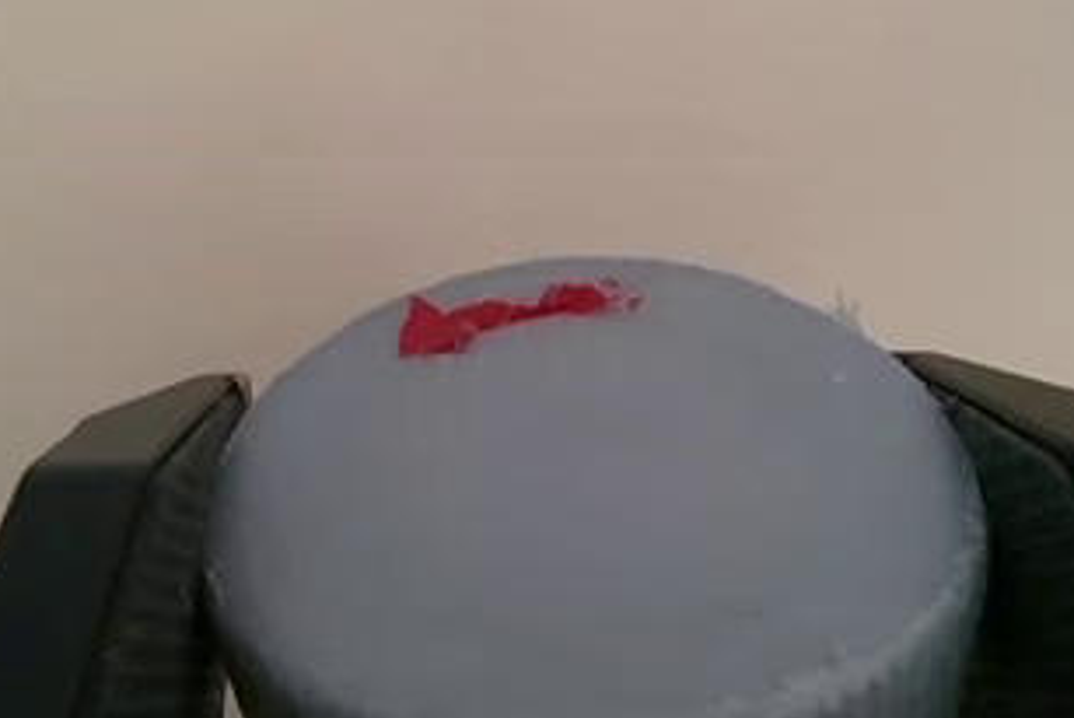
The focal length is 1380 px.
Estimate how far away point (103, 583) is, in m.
0.07
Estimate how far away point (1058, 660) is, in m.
0.07
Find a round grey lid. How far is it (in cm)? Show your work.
Position in the image: (599, 506)
Edge pixels: (208, 570), (984, 570)
Size in the image = 984 - 208 = 776 px
Physical size ≈ 4.4 cm
Distance = focal length · physical size / size in the image = 1380 · 4.4 / 776 = 7.8 cm
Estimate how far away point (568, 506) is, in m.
0.08
